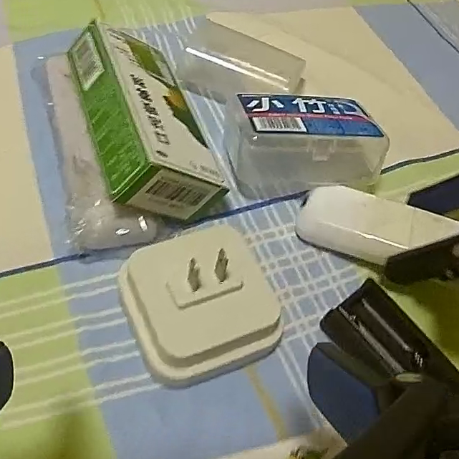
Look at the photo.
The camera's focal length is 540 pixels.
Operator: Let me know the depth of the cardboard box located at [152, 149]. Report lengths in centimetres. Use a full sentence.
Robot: The range from the camera to the cardboard box located at [152, 149] is 23.4 centimetres.
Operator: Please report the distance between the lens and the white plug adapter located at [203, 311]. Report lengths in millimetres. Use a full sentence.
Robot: The white plug adapter located at [203, 311] has a depth from the camera of 219 millimetres.
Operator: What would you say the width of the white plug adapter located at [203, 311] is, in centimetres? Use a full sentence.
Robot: A gripper closing on the white plug adapter located at [203, 311] needs an opening of about 6.1 centimetres.
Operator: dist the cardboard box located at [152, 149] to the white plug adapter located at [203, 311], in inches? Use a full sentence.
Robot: The estimated distance from the white plug adapter located at [203, 311] to the cardboard box located at [152, 149] is 2.9 inches.
